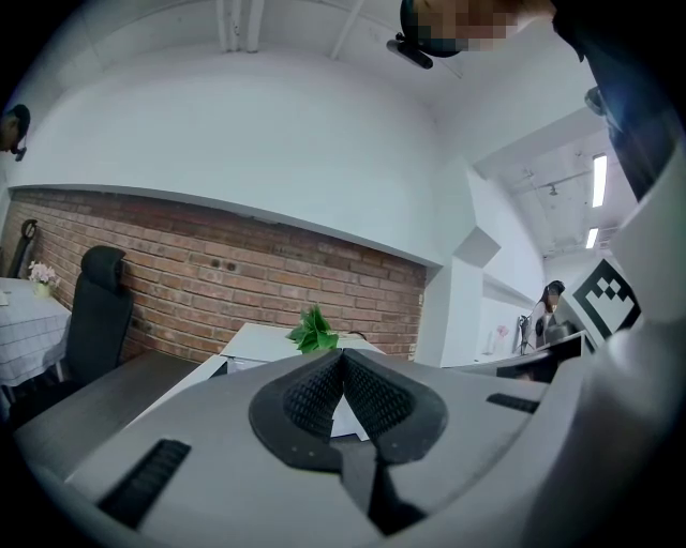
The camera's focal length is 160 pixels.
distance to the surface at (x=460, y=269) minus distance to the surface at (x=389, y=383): 0.763 m
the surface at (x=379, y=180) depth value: 0.741 m
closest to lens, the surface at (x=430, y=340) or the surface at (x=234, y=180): the surface at (x=234, y=180)
